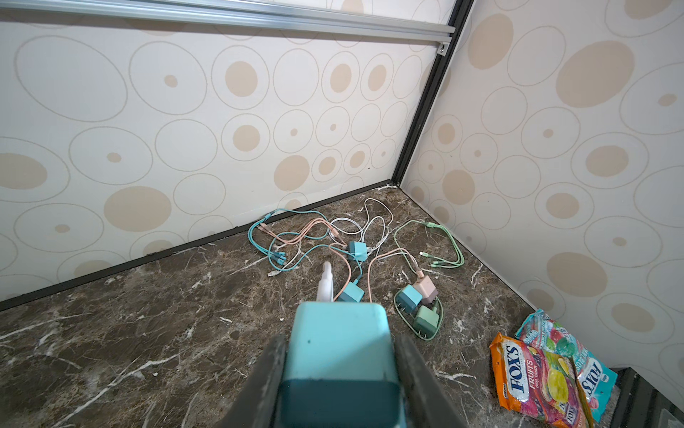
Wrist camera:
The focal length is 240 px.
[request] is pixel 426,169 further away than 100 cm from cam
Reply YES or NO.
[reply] NO.
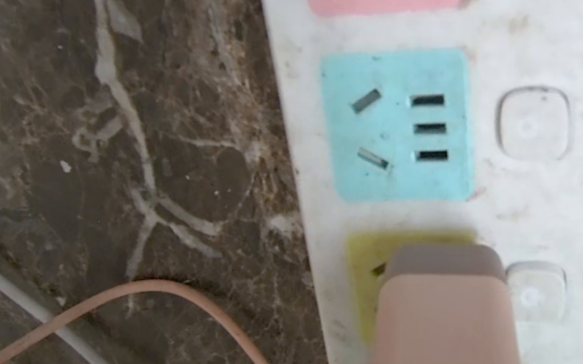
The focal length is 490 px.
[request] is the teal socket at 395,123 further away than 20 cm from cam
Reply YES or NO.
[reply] NO.
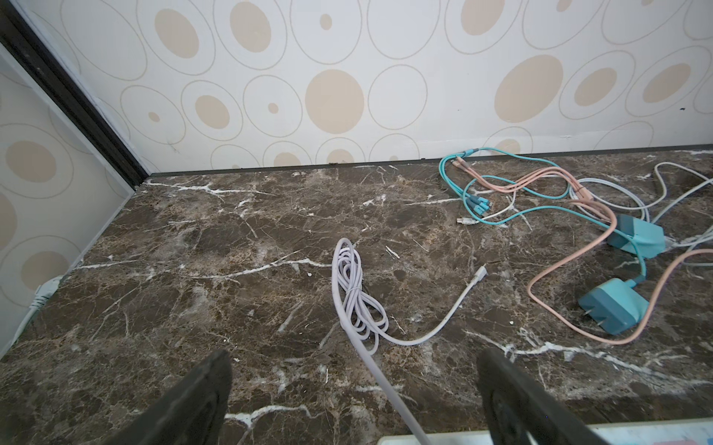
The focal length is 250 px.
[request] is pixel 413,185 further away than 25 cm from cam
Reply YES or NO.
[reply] YES.
